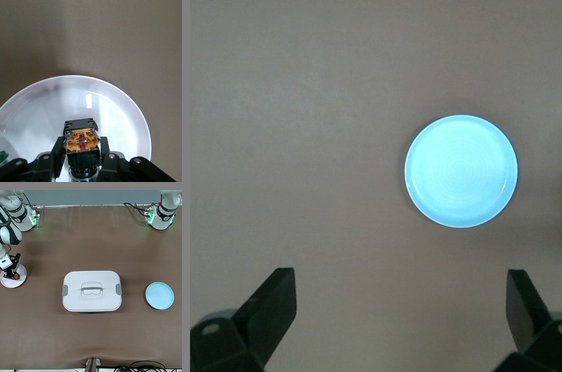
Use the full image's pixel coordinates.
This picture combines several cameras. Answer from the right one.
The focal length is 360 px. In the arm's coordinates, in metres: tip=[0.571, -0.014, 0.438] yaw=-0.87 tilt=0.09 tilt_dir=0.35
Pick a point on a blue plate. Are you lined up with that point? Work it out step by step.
Blue plate: at (461, 172)
Going straight down, the gripper lands at: (410, 190)
Error right in the image ~ 0.086 m
Error up in the image ~ 0.026 m
Image right, in the arm's axes = (cos(yaw), sin(yaw)) = (cos(-0.87), sin(-0.87)) = (0.645, -0.764)
Image up, in the arm's axes = (-sin(yaw), cos(yaw)) = (0.764, 0.645)
Move = error right * image right + error up * image up = 0.086 * (0.645, -0.764) + 0.026 * (0.764, 0.645) = (0.075, -0.049) m
New position = tip + move = (0.571, -0.014) + (0.075, -0.049) = (0.646, -0.063) m
Distance to move = sqrt(0.075**2 + (-0.049)**2) = 0.090 m
Lined up (within 0.02 m)? 0.090 >= 0.02, so no
